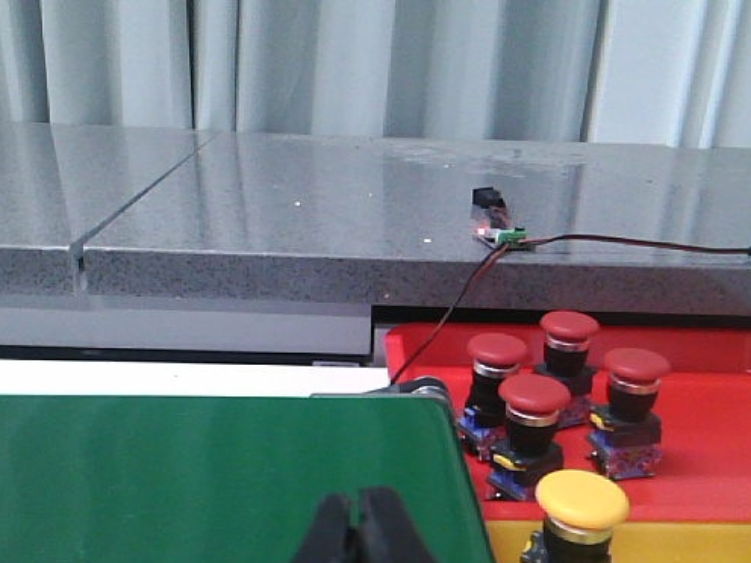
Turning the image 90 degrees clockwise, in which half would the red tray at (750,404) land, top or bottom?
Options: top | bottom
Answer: bottom
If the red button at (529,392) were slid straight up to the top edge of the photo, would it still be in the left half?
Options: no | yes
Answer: no
